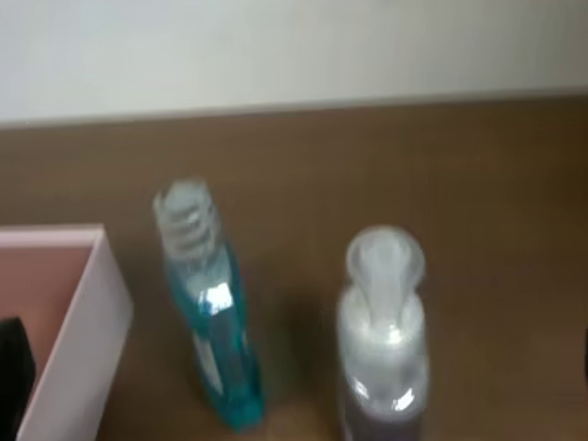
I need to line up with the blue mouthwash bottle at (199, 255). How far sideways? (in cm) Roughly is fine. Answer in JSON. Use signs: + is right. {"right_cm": -5}
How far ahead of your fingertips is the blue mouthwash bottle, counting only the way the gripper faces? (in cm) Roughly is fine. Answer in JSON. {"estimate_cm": 16}
